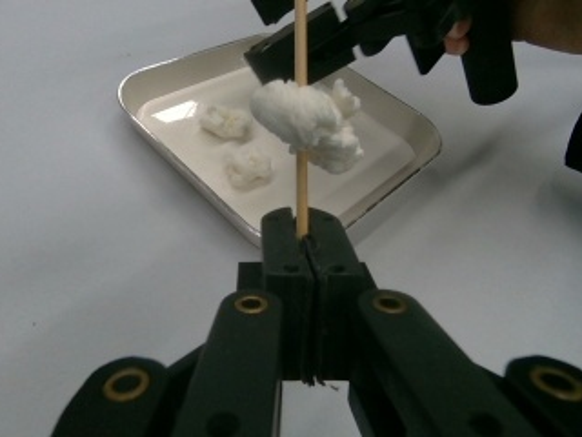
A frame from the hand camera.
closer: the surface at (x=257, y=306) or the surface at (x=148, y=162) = surface at (x=257, y=306)
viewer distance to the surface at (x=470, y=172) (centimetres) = 26.0
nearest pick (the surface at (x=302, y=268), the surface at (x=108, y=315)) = surface at (x=302, y=268)
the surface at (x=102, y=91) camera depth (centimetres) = 23.2
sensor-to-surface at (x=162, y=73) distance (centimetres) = 23.1
